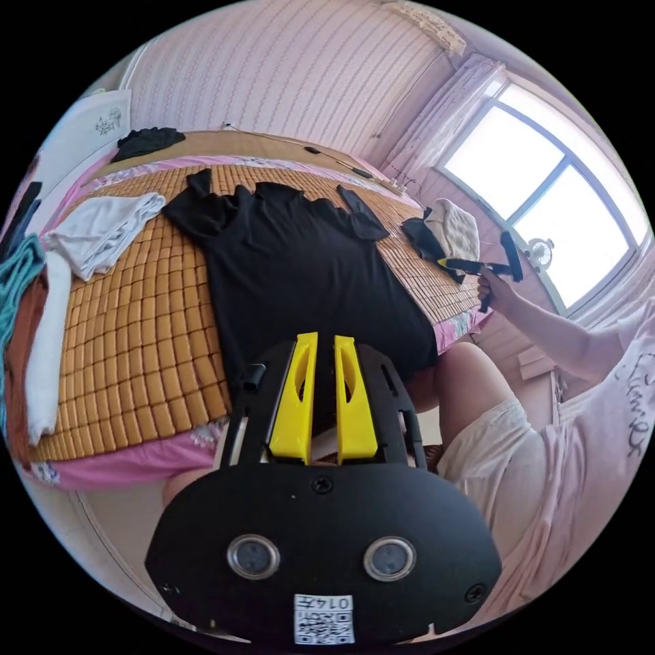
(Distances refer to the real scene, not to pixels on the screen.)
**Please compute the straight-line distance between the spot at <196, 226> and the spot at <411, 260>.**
70.0 centimeters

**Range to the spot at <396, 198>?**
116.6 centimeters

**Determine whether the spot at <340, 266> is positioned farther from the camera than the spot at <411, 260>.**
no

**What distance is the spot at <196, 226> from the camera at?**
32.1 centimeters

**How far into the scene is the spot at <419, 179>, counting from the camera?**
172.3 centimeters

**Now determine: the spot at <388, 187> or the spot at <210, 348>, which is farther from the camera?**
the spot at <388, 187>

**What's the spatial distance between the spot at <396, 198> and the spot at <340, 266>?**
120.3 centimeters

